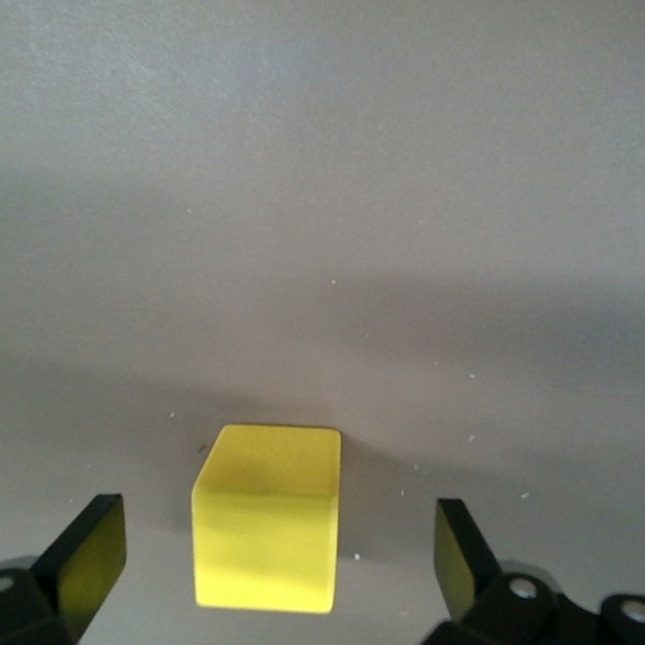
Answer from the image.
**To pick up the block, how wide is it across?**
Edge to edge, the block spans 1.9 inches.

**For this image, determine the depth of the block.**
The block has a depth from the camera of 6.9 inches.

